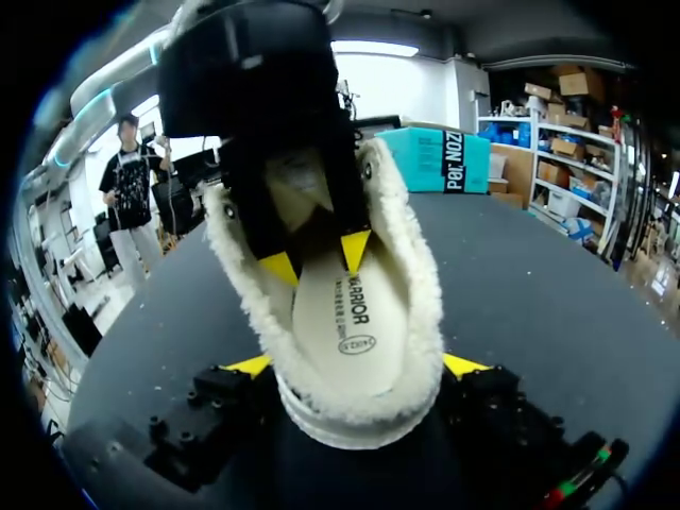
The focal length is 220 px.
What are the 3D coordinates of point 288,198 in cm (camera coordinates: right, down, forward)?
(-4.5, -5.0, 14.0)

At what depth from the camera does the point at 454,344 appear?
11.9 centimetres

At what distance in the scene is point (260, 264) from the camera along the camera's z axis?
0.14 meters

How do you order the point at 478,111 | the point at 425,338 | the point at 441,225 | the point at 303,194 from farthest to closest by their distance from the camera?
the point at 478,111
the point at 441,225
the point at 303,194
the point at 425,338

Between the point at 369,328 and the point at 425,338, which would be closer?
the point at 425,338

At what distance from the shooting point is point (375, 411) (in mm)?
59

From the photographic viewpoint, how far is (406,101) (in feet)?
8.87

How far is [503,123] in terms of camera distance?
221.0cm

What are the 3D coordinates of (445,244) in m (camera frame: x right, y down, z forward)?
(0.100, -0.029, 0.230)

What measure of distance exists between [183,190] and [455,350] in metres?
2.66

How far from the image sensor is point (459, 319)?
0.14 m

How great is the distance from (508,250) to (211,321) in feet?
1.01

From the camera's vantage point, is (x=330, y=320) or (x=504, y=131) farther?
(x=504, y=131)

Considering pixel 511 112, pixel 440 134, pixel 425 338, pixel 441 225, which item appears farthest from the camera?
pixel 511 112

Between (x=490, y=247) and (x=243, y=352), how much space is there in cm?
26.0

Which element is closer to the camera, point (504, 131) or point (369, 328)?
point (369, 328)

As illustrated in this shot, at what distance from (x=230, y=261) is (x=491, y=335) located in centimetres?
15.9

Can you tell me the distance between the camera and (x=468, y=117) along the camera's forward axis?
2.83 m

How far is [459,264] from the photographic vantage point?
0.20m

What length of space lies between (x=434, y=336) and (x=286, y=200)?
123 mm

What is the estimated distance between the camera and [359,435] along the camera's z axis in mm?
62

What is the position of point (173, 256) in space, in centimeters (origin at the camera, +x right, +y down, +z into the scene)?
(-28.4, -2.4, 26.4)

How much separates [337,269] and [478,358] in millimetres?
106
